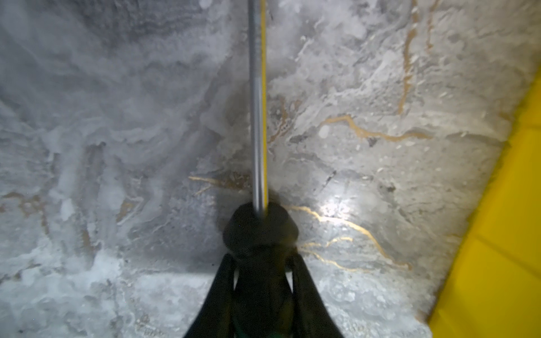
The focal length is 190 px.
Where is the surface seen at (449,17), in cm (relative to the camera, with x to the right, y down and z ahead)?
(6.2, -4.6, 6.5)

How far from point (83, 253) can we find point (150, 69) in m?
0.088

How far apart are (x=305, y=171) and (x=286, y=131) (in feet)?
0.058

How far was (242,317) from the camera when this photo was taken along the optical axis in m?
0.062

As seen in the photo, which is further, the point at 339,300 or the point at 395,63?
the point at 339,300

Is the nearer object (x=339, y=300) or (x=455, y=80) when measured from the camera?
(x=455, y=80)

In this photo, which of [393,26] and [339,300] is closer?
[393,26]

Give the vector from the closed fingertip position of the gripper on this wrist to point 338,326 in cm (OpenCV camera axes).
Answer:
(3.9, 3.2, 0.8)

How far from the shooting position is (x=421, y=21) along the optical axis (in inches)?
2.56

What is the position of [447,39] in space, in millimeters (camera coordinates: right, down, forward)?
(63, -40, 66)

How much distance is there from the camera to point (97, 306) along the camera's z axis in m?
0.100

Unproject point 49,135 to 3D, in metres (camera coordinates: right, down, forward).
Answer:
(-0.088, -0.010, 0.076)

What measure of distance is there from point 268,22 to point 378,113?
0.168 feet

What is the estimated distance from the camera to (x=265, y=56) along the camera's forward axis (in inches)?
2.69

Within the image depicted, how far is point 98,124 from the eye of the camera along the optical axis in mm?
75

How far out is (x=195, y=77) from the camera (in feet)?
0.230

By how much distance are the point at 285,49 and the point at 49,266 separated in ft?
0.473

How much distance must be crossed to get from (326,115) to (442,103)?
0.044 metres

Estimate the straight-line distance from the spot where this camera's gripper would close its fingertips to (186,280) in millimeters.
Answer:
40

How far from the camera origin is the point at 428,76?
0.069 m

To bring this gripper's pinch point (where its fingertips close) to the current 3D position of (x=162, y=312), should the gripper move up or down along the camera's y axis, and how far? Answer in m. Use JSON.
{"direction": "down", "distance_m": 0.024}

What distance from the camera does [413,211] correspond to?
8.3cm

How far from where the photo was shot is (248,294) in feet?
0.219

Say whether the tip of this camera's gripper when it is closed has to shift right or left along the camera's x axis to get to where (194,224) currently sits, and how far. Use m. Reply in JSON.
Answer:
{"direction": "left", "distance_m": 0.032}
